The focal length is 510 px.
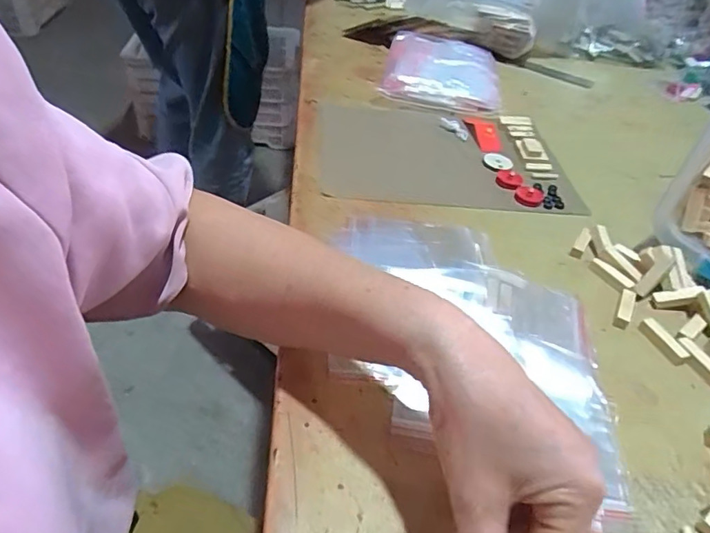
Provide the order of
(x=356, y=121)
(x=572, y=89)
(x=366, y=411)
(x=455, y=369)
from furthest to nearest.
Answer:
(x=572, y=89), (x=356, y=121), (x=366, y=411), (x=455, y=369)

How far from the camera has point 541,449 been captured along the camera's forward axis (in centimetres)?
23.4

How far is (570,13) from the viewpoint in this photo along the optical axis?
1.211 meters

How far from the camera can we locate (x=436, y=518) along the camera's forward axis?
0.305m

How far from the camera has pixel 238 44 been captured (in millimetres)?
1085

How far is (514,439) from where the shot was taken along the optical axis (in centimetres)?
23.5

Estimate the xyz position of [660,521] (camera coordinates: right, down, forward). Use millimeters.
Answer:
(185, 155, 321)

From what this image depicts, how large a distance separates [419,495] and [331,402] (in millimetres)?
81

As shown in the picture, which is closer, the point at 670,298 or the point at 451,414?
the point at 451,414

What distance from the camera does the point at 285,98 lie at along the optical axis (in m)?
2.254

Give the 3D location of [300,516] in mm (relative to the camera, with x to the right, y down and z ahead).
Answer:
(-31, 142, 291)

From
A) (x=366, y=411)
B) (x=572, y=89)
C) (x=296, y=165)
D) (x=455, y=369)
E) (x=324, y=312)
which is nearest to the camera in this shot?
(x=455, y=369)

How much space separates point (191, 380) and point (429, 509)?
1031 millimetres

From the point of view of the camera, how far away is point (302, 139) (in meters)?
0.642

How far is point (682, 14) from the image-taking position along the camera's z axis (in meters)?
1.171

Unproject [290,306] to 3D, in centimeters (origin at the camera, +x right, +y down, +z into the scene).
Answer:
(-3.9, 2.4, 30.6)

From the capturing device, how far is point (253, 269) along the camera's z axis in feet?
1.071

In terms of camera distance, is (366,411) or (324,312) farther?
(366,411)

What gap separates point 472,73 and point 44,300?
72.3 centimetres

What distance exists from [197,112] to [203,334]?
1.969ft

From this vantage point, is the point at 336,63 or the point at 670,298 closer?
the point at 670,298

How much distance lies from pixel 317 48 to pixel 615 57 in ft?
1.928

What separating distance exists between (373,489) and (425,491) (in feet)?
0.104
